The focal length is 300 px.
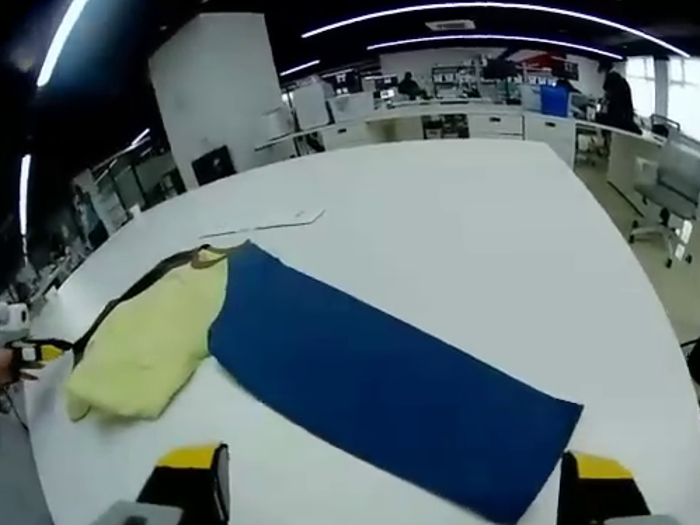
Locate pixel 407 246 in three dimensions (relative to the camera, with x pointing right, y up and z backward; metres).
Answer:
(0.066, 0.019, -0.339)

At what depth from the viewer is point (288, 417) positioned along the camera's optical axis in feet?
0.60

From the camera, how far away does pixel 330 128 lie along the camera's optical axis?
7.282ft

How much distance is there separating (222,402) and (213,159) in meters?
2.79

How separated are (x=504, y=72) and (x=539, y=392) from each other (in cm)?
602.3

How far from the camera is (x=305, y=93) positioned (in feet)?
7.14

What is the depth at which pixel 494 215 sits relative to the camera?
0.37 m

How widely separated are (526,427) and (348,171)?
67.5 cm

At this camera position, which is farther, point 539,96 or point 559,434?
point 539,96

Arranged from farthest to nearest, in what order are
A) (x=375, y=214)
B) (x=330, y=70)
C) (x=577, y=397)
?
(x=330, y=70), (x=375, y=214), (x=577, y=397)

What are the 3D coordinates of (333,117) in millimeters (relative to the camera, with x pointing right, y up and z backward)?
(-173, 1234, -2298)

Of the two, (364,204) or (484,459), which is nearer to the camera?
(484,459)

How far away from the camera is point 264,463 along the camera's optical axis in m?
0.16

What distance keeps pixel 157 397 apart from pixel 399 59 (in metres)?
6.53

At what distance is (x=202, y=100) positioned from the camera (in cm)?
246.5

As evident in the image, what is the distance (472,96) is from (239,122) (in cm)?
427.6

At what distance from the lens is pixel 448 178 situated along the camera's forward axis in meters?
0.52

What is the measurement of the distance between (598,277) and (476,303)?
14.2 centimetres

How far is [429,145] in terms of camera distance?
2.722 feet

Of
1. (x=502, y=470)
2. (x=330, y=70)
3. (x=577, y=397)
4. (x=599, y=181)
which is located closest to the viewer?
(x=502, y=470)

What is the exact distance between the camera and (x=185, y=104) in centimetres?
246.3

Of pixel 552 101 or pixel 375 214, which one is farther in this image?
pixel 552 101

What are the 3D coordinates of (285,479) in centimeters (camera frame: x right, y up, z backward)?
(-4.5, -13.0, -14.4)
